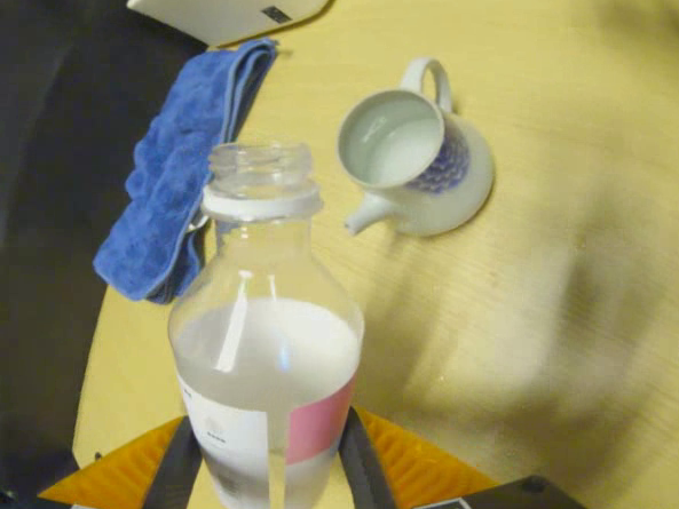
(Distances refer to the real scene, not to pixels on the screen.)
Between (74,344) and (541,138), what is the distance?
0.652 meters

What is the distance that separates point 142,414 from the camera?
38.4cm

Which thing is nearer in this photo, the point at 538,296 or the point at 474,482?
the point at 474,482

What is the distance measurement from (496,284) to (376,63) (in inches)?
8.98

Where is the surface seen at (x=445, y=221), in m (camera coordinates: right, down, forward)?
(0.060, -0.021, 0.196)

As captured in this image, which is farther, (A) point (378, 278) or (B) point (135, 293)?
(B) point (135, 293)

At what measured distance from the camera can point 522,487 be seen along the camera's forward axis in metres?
0.072

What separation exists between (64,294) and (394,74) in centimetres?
52.6

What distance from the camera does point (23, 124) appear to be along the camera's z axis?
0.967 ft

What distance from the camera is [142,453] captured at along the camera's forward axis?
0.312 ft

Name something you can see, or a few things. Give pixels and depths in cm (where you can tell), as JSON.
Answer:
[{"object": "folded blue towel", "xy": [182, 176], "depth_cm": 35.8}, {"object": "wooden table", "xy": [612, 245]}, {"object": "white teapot", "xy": [411, 153]}]

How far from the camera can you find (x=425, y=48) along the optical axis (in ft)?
0.835

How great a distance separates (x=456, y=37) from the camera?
0.784ft

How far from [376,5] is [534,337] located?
35.2 cm

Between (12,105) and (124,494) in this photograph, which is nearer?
(124,494)

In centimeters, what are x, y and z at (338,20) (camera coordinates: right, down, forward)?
(1.6, -27.7, 31.1)

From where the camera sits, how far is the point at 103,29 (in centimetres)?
31.8

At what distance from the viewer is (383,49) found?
11.01 inches
